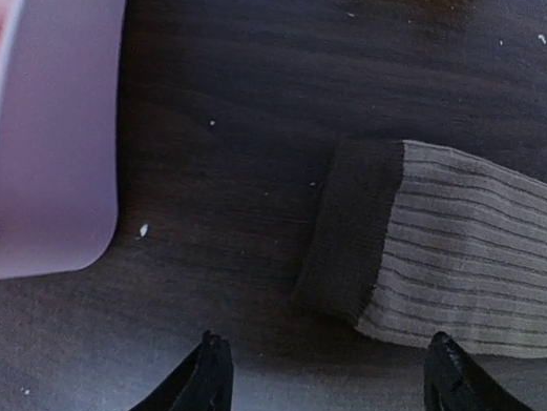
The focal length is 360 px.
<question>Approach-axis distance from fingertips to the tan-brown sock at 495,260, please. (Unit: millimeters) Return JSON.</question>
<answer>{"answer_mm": 48}</answer>
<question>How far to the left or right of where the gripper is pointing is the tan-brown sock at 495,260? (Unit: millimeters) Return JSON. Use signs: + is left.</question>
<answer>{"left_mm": -74}</answer>
